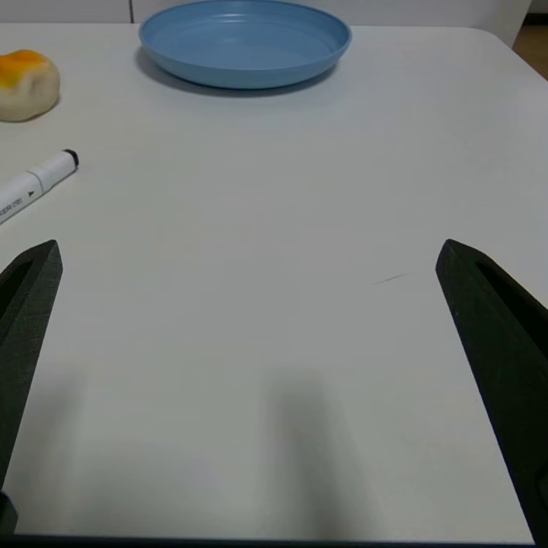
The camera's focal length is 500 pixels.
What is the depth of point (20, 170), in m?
0.342
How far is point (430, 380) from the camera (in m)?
0.218
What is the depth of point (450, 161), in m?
0.349
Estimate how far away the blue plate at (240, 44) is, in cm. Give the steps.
Real span ≈ 19.6 cm
Opposite edges: (143, 44), (348, 44)
Span in pixels = 348 - 143 = 205 px
Distance from the camera = focal length * real span / span in pixels = 500 * 19.6 / 205 = 47.8 cm
